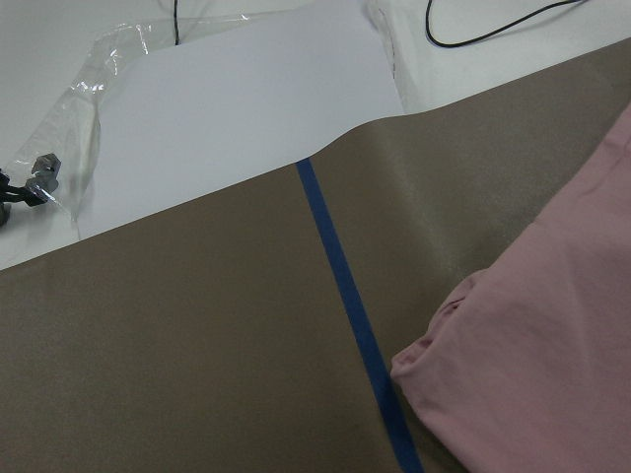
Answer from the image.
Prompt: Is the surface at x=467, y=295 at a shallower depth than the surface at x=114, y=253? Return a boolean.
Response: true

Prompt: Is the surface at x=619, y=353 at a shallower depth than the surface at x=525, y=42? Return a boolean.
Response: true

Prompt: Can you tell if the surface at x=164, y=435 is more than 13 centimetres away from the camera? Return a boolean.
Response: true

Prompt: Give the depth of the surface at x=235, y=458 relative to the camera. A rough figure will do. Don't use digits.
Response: twenty-three centimetres

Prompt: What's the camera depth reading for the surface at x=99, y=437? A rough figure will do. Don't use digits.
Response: twenty-five centimetres

